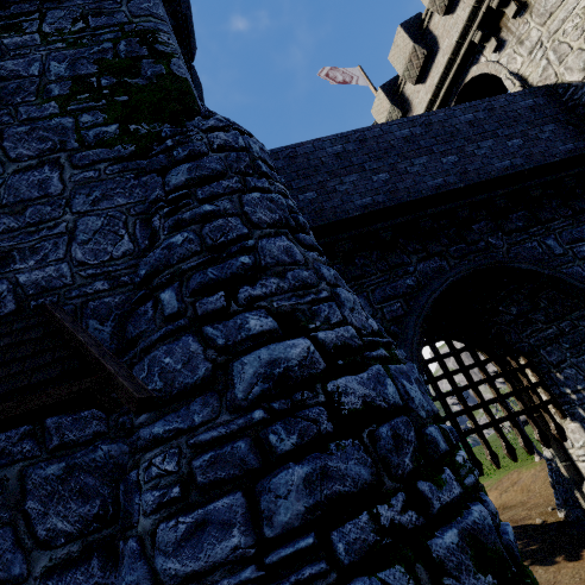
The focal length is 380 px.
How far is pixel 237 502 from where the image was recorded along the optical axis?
303 centimetres

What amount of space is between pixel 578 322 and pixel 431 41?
11.0m

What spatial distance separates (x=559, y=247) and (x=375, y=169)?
15.2ft

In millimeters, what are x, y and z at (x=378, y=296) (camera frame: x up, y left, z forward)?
(-85, -1842, 8460)

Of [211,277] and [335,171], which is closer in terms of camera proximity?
[211,277]

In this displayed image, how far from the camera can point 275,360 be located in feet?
11.8

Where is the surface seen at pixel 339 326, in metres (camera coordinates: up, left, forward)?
(-0.37, -0.50, 4.27)

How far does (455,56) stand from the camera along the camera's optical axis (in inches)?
527

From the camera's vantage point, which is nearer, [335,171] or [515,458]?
[335,171]

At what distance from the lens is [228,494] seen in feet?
10.1

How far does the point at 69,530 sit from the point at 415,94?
17433 millimetres

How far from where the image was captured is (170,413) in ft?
11.9

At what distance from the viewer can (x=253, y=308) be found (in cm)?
402

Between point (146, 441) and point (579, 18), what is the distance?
44.3ft

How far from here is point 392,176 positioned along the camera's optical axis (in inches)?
367

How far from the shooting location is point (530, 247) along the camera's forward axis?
30.7 ft

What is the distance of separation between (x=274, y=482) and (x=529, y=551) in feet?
42.6

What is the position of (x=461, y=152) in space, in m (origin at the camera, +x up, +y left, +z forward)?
(3.49, -4.18, 9.83)

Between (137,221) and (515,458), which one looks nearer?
(137,221)

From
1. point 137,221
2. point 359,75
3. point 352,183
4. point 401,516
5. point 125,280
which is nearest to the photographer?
point 401,516

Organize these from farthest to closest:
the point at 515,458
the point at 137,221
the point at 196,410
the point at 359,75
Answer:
the point at 359,75 > the point at 515,458 > the point at 137,221 > the point at 196,410

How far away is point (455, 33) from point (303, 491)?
597 inches

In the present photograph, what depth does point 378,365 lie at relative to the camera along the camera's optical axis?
394 centimetres
